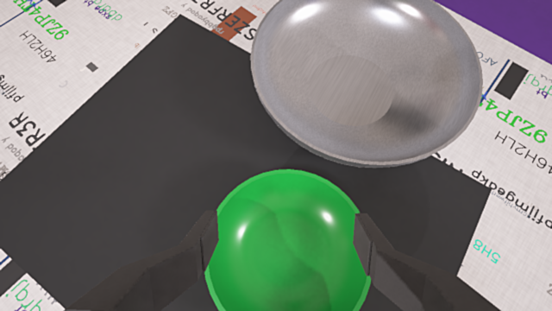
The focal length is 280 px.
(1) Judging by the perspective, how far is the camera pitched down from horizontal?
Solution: about 69 deg
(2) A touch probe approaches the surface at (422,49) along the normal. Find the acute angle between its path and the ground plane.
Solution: about 55 deg
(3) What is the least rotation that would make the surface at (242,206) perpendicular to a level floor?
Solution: about 39 deg
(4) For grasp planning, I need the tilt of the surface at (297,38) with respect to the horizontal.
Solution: about 32 deg
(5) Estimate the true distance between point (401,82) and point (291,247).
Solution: about 7.4 inches
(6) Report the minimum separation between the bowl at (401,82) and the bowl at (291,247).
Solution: about 0.6 inches
